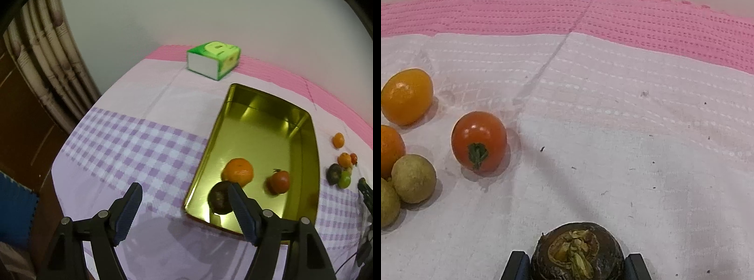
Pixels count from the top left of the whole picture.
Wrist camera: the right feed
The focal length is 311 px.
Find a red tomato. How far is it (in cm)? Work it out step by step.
Location: (479, 141)
Endpoints: (479, 111), (479, 173)
Size in the image = 173 - 111 = 62 px
Real size ≈ 3.1 cm
Distance from the camera = focal length * real size / size in the image = 311 * 3.1 / 62 = 15.6 cm
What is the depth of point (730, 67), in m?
0.243
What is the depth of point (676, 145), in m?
0.173
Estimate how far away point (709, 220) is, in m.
0.141
